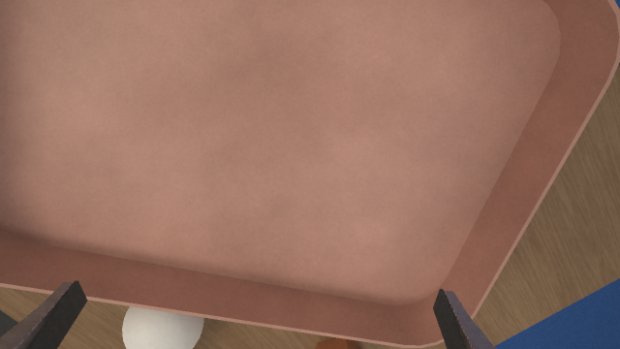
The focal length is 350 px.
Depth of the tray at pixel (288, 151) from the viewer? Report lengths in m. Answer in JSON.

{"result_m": 0.211}

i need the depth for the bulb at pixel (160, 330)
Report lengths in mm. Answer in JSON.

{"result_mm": 202}

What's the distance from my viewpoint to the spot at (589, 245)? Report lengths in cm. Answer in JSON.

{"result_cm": 26.5}

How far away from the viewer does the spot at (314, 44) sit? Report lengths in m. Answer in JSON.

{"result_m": 0.190}

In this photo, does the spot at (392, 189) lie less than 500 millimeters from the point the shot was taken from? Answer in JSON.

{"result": true}

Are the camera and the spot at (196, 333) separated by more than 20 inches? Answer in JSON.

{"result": false}

